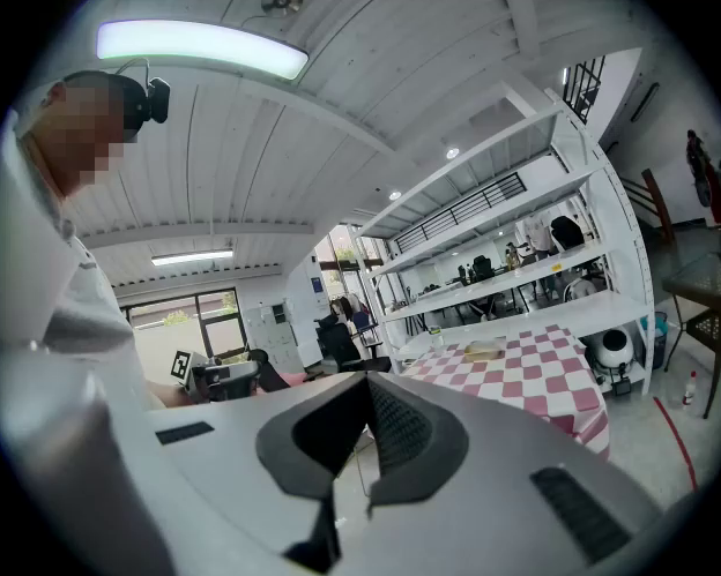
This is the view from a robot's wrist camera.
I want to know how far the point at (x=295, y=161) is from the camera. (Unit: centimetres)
159
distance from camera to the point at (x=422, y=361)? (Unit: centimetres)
90
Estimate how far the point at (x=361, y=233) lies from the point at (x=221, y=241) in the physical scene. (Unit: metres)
2.47
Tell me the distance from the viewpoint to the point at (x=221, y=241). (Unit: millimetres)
2416
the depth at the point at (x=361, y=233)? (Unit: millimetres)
1569
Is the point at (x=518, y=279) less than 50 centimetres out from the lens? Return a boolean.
false
